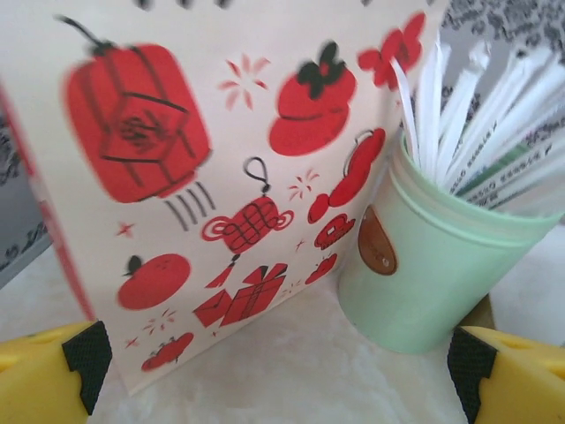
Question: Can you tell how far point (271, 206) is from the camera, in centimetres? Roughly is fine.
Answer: 20 cm

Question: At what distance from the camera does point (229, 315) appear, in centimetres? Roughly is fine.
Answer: 25 cm

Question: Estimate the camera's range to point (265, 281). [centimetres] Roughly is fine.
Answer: 25 cm

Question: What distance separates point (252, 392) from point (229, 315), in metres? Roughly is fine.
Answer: 0.06 m

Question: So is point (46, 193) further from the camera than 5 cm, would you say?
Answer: yep

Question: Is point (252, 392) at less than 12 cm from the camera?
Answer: nope

